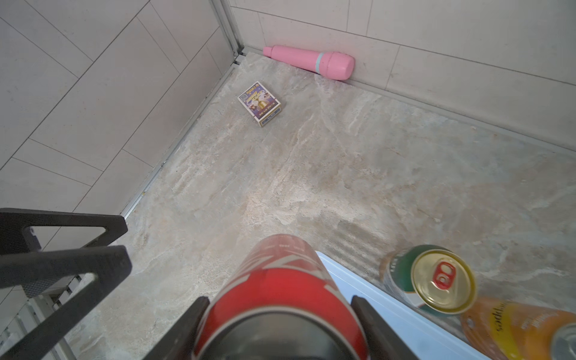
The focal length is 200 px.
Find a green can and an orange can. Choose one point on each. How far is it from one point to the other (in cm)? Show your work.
Green can: at (424, 275), depth ~ 19.9 cm
Orange can: at (511, 330), depth ~ 19.5 cm
Offset in the image plane ~ 9.4 cm
Depth offset = 19.9 - 19.5 = 0.4 cm
Straight-line distance = sqrt(offset in the image plane**2 + depth offset**2) = sqrt(9.4**2 + 0.4**2) = 9.4 cm
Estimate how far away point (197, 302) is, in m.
0.085
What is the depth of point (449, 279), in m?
0.193
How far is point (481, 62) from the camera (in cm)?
27.6
